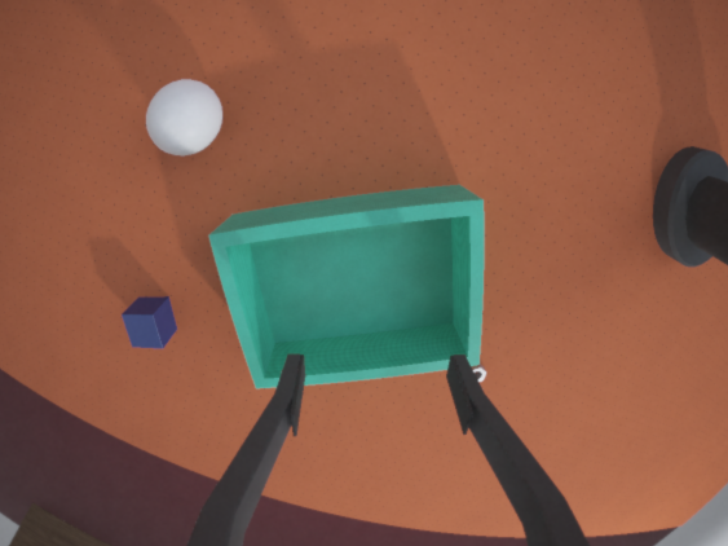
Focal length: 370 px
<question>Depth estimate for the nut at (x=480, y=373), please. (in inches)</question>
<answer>around 9.9 in</answer>
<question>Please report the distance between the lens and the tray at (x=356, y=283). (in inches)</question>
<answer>around 8.6 in</answer>
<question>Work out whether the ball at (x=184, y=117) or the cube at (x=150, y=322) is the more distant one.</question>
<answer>the cube</answer>
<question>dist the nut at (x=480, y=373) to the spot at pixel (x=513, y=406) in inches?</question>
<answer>around 2.2 in</answer>
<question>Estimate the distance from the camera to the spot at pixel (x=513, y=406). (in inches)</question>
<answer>around 10.7 in</answer>
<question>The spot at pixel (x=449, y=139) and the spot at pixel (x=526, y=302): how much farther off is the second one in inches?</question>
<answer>around 1.6 in</answer>
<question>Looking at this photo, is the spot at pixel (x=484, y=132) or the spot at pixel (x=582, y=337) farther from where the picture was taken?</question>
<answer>the spot at pixel (x=582, y=337)</answer>
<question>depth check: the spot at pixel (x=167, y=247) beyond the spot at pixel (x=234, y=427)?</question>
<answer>nope</answer>
